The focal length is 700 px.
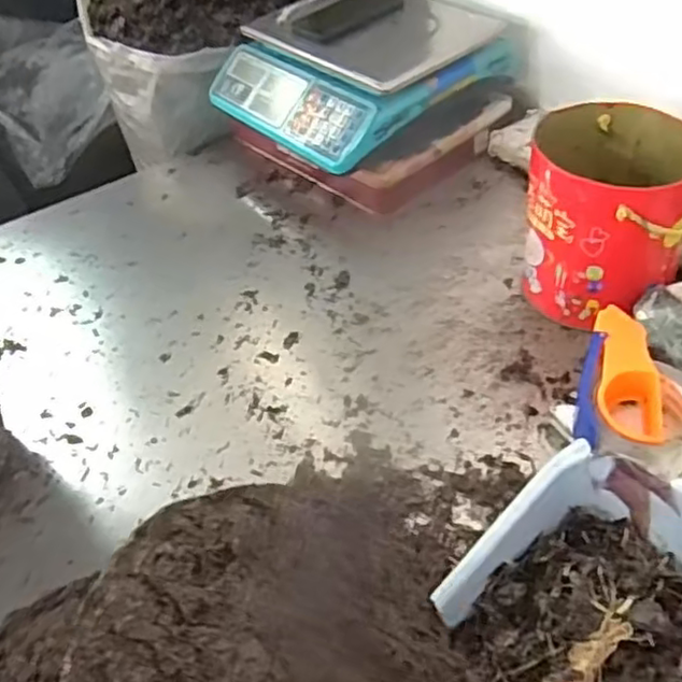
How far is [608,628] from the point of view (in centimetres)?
46.3

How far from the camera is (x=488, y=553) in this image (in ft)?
1.705

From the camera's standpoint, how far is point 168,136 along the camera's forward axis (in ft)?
3.845

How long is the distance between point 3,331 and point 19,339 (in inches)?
1.13

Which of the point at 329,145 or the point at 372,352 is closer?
the point at 372,352

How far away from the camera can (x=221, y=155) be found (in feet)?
3.856

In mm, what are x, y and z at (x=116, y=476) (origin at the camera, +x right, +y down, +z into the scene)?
(-225, 135, 714)

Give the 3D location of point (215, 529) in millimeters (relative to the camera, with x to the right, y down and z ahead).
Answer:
(-56, 85, 320)

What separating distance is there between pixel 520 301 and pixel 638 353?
212 mm

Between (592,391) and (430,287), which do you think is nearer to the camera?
(592,391)

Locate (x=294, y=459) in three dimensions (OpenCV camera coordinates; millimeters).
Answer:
(-46, 118, 702)

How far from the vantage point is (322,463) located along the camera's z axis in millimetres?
693

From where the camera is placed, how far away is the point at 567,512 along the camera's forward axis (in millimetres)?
536

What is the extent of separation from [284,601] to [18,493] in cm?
48.6

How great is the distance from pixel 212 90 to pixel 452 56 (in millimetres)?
383

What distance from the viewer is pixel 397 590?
37.4 cm

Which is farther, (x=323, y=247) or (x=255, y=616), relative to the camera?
(x=323, y=247)

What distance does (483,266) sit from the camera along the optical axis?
872 mm

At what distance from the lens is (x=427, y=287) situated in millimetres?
860

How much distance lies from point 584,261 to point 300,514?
0.482m

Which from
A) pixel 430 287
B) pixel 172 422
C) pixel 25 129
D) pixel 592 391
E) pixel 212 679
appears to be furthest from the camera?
pixel 25 129

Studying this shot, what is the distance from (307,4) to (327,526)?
1006mm

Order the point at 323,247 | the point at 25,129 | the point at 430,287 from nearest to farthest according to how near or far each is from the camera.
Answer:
the point at 430,287 < the point at 323,247 < the point at 25,129
